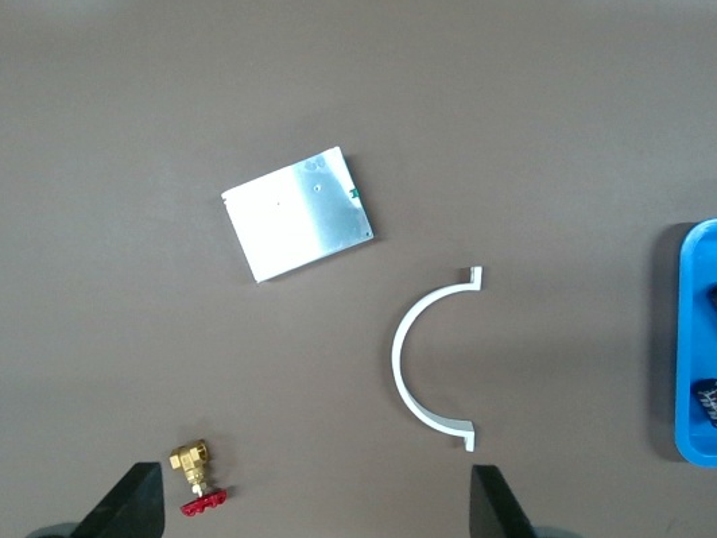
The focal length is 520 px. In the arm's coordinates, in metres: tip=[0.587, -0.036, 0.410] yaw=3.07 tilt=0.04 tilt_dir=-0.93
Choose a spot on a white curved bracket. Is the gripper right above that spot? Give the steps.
White curved bracket: pixel (454, 428)
Spot straight below the gripper: (351, 331)
Offset right in the picture: about 0.109 m
Offset up in the picture: about -0.105 m
Picture right, in the arm's axes = (cos(yaw), sin(yaw)) = (cos(3.07), sin(3.07)) = (-0.997, 0.072)
Picture up, in the arm's axes = (-sin(yaw), cos(yaw)) = (-0.072, -0.997)
Move = offset right * picture right + offset up * picture up = 0.109 * (-0.997, 0.072) + (-0.105) * (-0.072, -0.997) = (-0.101, 0.113) m
New position = tip + move = (0.587, -0.036) + (-0.101, 0.113) = (0.486, 0.077) m
Distance to move = sqrt((-0.101)^2 + 0.113^2) = 0.152 m
Lined up (within 0.02 m)? 0.152 >= 0.02, so no
